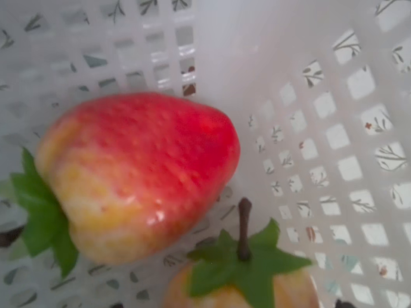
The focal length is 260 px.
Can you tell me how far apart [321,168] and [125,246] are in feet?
0.232

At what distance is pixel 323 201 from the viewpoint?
0.095 meters

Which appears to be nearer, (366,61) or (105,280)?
(366,61)

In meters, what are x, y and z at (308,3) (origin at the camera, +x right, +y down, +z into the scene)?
(0.029, -0.039, 0.072)

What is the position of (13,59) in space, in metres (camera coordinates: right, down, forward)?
(-0.056, -0.026, 0.085)

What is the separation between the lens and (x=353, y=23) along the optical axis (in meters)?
0.064

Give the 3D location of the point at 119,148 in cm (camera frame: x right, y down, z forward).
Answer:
(-2.6, -0.1, 8.3)

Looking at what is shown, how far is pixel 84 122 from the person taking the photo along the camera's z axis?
8.5 centimetres

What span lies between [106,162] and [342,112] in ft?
0.236

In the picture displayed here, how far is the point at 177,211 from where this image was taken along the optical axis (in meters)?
0.088

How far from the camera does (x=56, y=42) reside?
0.278 feet

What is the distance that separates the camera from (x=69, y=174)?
0.258 ft

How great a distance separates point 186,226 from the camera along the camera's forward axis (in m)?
0.094

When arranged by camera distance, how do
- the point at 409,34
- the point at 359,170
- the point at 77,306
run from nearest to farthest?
the point at 409,34 → the point at 359,170 → the point at 77,306

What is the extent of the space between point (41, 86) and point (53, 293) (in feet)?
0.272

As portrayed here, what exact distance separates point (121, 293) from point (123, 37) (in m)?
0.102

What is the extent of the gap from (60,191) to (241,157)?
8.0 cm

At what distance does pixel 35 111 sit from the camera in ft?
0.340

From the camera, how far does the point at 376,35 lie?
0.198 feet

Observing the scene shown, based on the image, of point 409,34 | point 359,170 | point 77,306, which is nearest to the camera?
point 409,34

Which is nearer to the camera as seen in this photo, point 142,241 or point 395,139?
point 395,139

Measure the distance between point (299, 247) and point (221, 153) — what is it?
58 millimetres

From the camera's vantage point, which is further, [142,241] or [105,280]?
[105,280]
